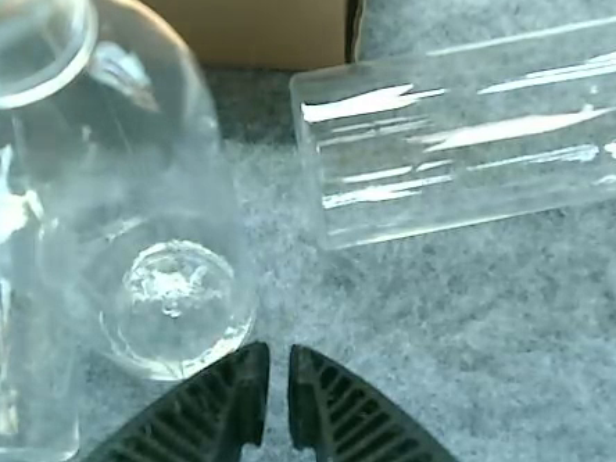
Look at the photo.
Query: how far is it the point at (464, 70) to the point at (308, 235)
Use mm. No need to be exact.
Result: 66 millimetres
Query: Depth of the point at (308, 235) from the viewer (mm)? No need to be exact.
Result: 165 millimetres
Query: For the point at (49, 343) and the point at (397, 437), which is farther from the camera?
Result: the point at (49, 343)
